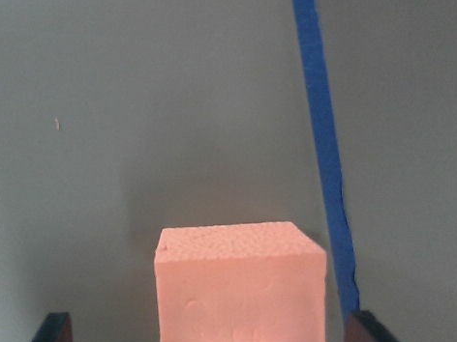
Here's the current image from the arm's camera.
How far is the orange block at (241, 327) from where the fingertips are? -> Looks like 12 mm.
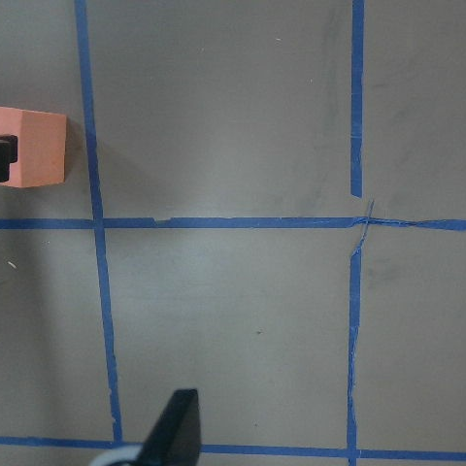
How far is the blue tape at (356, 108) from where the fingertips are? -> Looks like 289 mm.
